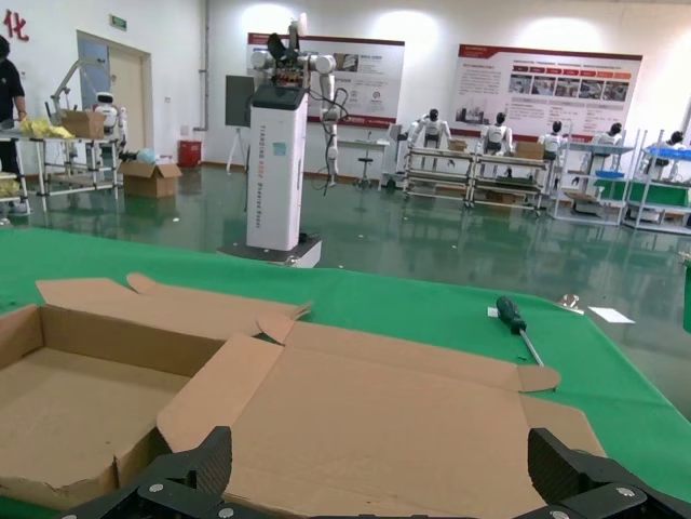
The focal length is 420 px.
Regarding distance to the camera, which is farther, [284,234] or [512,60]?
[512,60]

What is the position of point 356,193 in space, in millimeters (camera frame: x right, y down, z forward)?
(123, -947, 5831)

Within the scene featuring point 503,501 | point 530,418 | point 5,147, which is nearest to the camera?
point 503,501

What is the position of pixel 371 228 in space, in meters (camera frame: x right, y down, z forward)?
(0.239, -0.330, 4.210)

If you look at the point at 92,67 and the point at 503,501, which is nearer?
the point at 503,501

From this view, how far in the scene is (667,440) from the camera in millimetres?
426

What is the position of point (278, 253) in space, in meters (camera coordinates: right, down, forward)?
(-0.418, -0.050, 2.538)

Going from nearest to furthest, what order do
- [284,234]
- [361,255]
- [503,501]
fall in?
[503,501]
[284,234]
[361,255]

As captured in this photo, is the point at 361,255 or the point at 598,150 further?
the point at 598,150

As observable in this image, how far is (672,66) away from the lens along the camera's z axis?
5.35 metres

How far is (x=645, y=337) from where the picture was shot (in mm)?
2432

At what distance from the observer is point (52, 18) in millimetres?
4419

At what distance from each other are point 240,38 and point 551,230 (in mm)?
5031

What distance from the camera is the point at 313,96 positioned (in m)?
2.67

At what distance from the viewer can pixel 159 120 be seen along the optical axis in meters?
5.87

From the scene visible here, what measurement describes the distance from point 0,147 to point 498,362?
15.514 feet

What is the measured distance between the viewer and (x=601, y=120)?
562.1 centimetres

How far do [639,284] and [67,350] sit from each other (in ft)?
12.78

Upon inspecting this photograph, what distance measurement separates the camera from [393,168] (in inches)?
236.87

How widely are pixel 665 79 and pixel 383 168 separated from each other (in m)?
3.78

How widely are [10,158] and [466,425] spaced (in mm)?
4786

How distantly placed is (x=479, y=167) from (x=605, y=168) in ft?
5.08

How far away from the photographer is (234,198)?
506.9 centimetres
